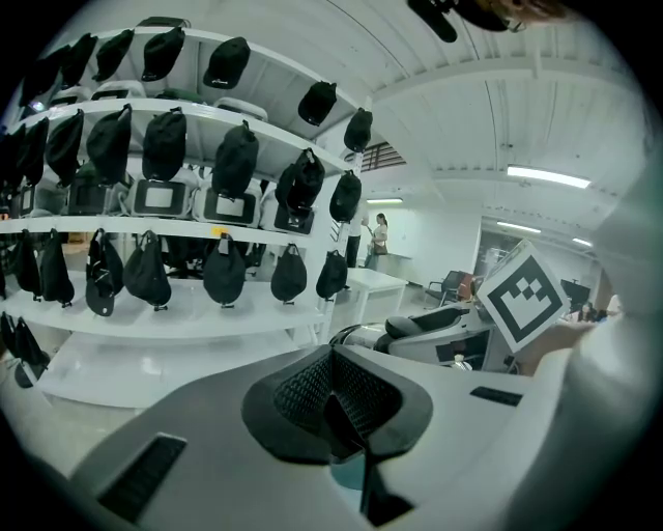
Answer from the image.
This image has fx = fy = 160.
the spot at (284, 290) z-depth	25.5 in
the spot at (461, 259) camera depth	117.9 in
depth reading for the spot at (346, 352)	3.6 in
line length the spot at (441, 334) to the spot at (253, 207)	32.6 in
